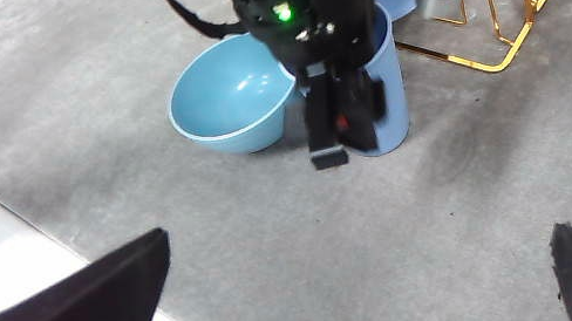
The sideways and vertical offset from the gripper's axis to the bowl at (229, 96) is 4.8 inches to the left and 3.5 inches down.
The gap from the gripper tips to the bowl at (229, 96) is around 15.3 inches.
